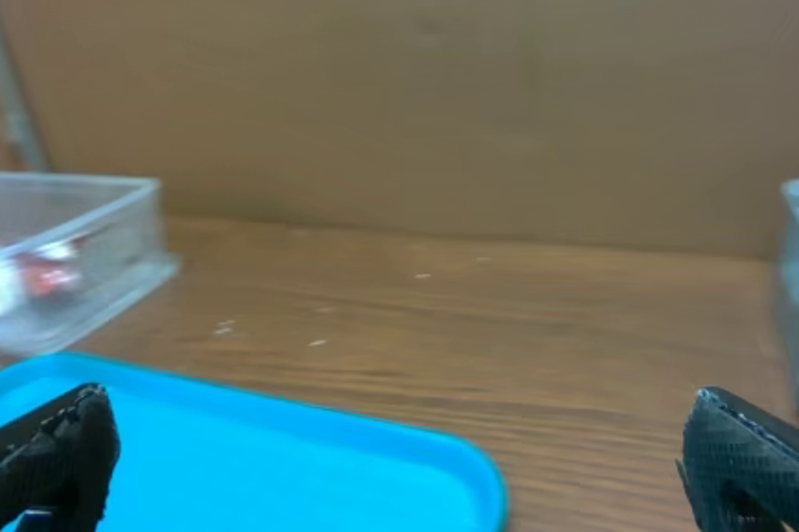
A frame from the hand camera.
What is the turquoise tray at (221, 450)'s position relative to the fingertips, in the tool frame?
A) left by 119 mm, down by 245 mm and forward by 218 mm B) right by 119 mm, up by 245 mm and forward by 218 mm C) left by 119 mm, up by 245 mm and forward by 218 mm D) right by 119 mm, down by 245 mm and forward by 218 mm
A
